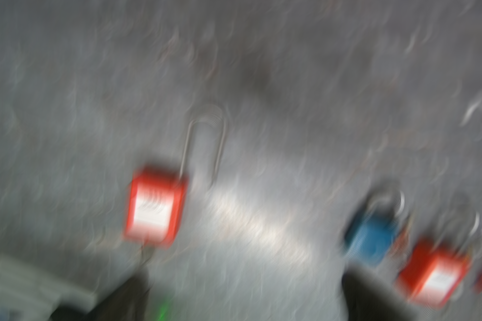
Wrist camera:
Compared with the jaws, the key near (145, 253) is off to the left.
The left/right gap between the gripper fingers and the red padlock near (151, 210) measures 0.070 metres to the left.
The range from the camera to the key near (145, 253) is 0.170 metres.
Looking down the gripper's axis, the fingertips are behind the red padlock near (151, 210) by 0.065 metres.
